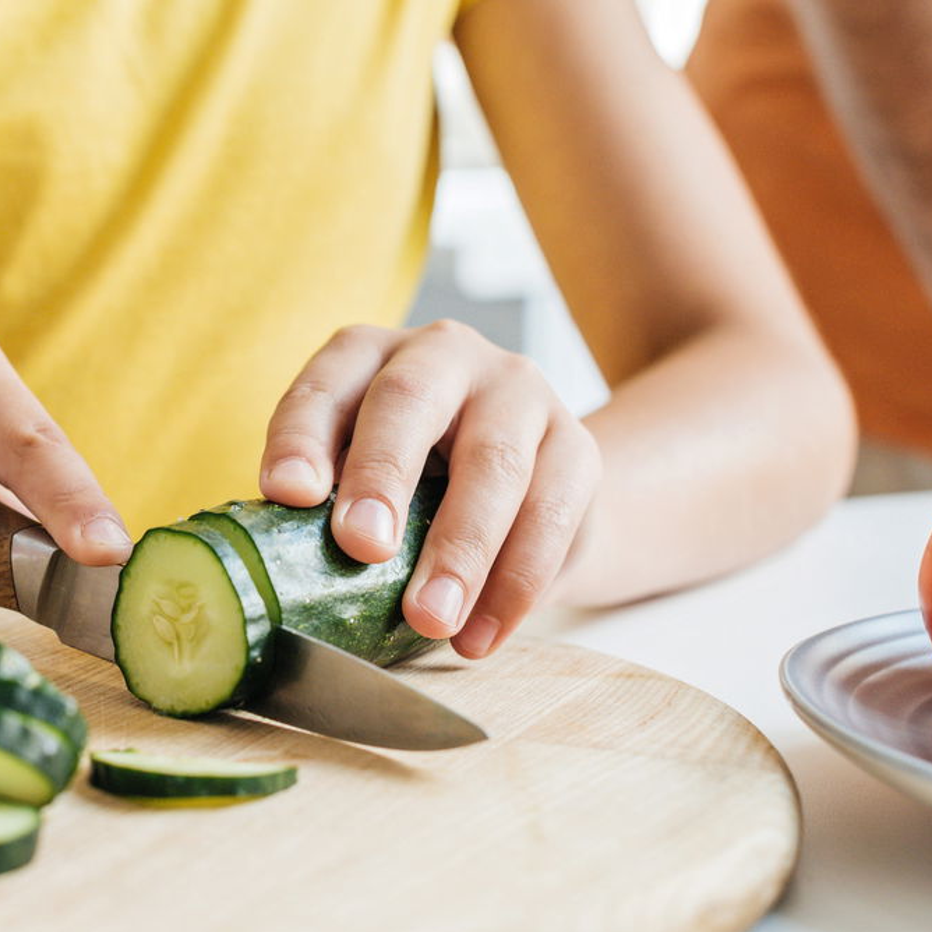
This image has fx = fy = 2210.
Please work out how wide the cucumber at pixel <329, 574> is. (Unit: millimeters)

57

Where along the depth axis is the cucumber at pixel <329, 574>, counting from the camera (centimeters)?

62.7

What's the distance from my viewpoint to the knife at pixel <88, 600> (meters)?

0.653

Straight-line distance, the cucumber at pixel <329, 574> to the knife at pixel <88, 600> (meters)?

0.074

